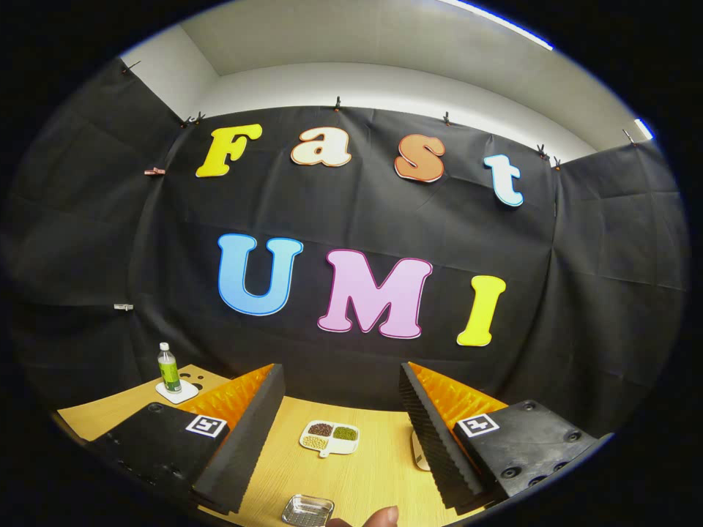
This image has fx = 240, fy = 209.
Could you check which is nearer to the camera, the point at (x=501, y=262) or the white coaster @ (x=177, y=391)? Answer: Of the point at (x=501, y=262) and the white coaster @ (x=177, y=391), the one in front from the camera's view is the white coaster @ (x=177, y=391).
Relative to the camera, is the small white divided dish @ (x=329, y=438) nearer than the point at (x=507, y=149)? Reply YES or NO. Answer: YES.
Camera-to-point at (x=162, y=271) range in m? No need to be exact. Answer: Seen from the camera, the point at (x=162, y=271) lies at a depth of 0.81m.
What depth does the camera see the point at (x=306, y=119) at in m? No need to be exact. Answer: The scene depth at the point at (x=306, y=119) is 0.84m.
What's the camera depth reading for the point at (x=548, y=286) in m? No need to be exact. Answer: Measured from the camera, the point at (x=548, y=286) is 0.75m away.
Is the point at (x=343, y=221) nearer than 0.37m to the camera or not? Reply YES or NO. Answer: NO.
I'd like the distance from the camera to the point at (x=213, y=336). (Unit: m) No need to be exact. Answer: The distance between the lens and the point at (x=213, y=336) is 0.79m.
